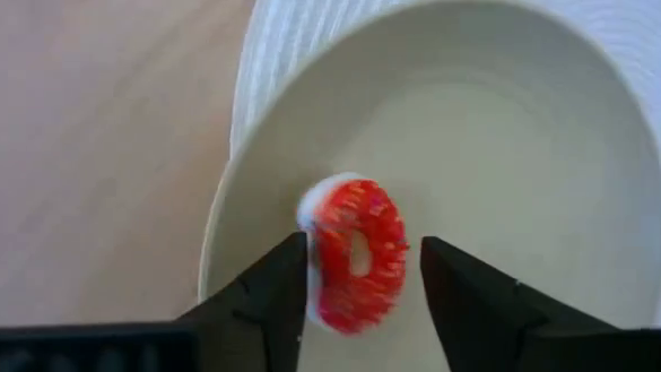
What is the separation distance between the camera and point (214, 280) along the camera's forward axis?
10.5 cm

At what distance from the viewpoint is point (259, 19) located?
12.5 cm

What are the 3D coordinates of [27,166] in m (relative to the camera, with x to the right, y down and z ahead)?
(-0.091, -0.006, 0.111)

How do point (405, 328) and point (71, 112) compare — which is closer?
point (71, 112)

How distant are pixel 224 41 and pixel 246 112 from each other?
2.5cm

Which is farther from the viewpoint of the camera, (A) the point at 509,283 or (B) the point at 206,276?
(B) the point at 206,276

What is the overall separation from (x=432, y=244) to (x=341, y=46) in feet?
0.217

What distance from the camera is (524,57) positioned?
0.146m

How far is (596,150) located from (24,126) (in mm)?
223

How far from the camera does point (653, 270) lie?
0.183 metres

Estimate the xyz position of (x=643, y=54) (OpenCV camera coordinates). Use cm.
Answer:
(16.0, -6.7, 18.3)

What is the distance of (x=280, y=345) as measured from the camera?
0.232 ft

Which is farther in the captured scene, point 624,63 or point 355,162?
point 624,63

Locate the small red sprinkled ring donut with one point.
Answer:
(357, 254)

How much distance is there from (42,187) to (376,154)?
0.356ft

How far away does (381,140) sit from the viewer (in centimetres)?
13.5

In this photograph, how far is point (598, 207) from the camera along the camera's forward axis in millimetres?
171

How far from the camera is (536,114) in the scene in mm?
156
